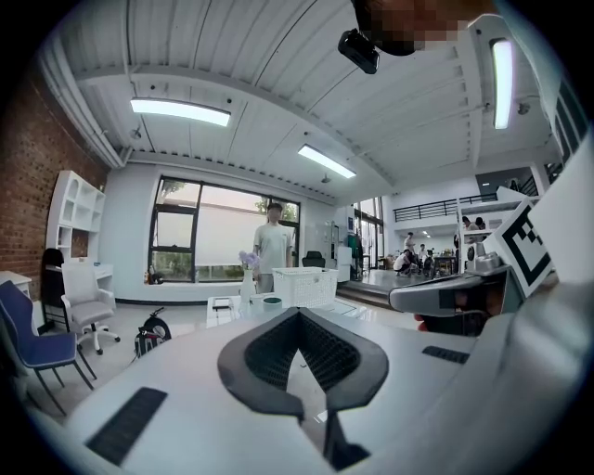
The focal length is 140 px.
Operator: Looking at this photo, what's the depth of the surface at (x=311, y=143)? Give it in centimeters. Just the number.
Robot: 206.4
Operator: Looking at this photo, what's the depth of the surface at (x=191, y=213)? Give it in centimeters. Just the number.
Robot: 255.7
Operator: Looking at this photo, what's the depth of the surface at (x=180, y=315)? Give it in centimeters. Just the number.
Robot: 177.4
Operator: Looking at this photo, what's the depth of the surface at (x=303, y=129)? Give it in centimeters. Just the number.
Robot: 176.7
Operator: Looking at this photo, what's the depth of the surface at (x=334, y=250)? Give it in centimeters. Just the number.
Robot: 380.6
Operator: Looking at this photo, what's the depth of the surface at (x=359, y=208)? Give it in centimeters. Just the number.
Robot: 538.4
